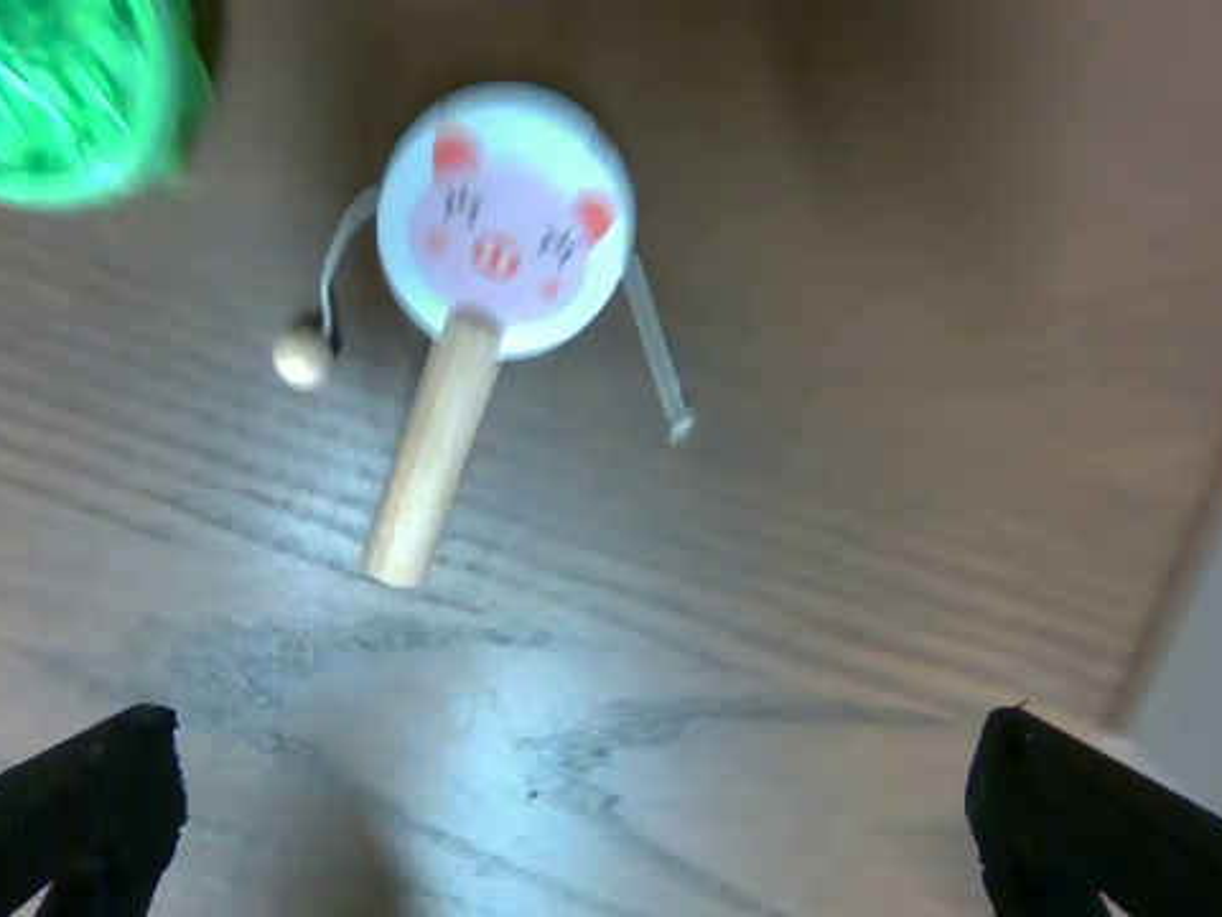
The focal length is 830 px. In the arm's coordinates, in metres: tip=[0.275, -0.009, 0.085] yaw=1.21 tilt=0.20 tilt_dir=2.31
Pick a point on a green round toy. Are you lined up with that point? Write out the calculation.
Green round toy: at (39, 92)
Going straight down, the gripper lands at: (520, 489)
Error right in the picture ≈ -0.081 m
Error up in the picture ≈ 0.079 m
Picture right, in the arm's axes = (cos(yaw), sin(yaw)) = (cos(1.21), sin(1.21)) = (0.353, 0.936)
Picture up, in the arm's axes = (-sin(yaw), cos(yaw)) = (-0.936, 0.353)
Move = error right × picture right + error up × picture up = -0.081 × (0.353, 0.936) + 0.079 × (-0.936, 0.353) = (-0.103, -0.048) m
Target = tip + move = (0.275, -0.009) + (-0.103, -0.048) = (0.172, -0.057) m
Distance to move = √((-0.103)² + (-0.048)²) = 0.114 m
Lined up (within 0.02 m)? 0.114 ≥ 0.02, so no
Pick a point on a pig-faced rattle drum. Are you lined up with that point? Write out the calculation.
Pig-faced rattle drum: at (502, 207)
Going straight down, the gripper lands at: (520, 489)
Error right in the picture ≈ -0.003 m
Error up in the picture ≈ 0.062 m
Picture right, in the arm's axes = (cos(yaw), sin(yaw)) = (cos(1.21), sin(1.21)) = (0.353, 0.936)
Picture up, in the arm's axes = (-sin(yaw), cos(yaw)) = (-0.936, 0.353)
Move = error right × picture right + error up × picture up = -0.003 × (0.353, 0.936) + 0.062 × (-0.936, 0.353) = (-0.059, 0.019) m
Target = tip + move = (0.275, -0.009) + (-0.059, 0.019) = (0.216, 0.010) m
Distance to move = √((-0.059)² + 0.019²) = 0.062 m
Lined up (within 0.02 m)? 0.062 ≥ 0.02, so no
